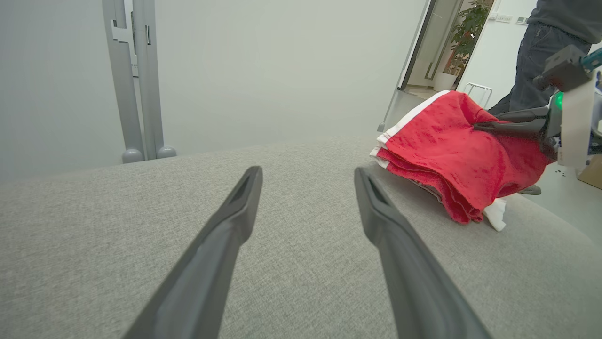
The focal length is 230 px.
straight-line distance the surface at column 327, row 305 to the surface at column 187, row 288 (cm): 12.5
straight-line distance the surface at column 322, row 238 to the surface at column 93, row 63 (cm): 52.7
straight-line distance the surface at column 159, row 145 to the surface at column 85, row 12 (cm): 28.6
the surface at column 187, row 288 range from camera (cm): 5.7
the surface at column 93, row 63 camera distance (cm): 41.3
